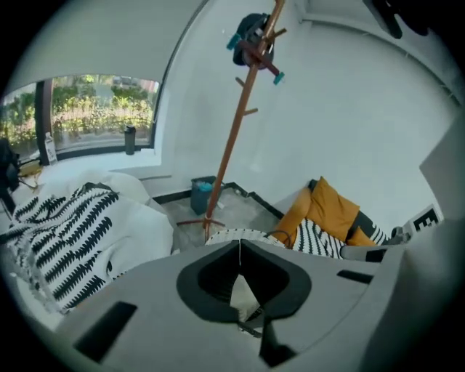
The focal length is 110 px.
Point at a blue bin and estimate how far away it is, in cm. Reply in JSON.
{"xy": [199, 197], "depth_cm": 82.8}
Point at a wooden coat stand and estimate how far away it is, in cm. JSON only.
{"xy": [248, 86], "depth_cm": 32.3}
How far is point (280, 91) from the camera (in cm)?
95.4
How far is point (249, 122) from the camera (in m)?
1.033
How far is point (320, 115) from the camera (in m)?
0.804
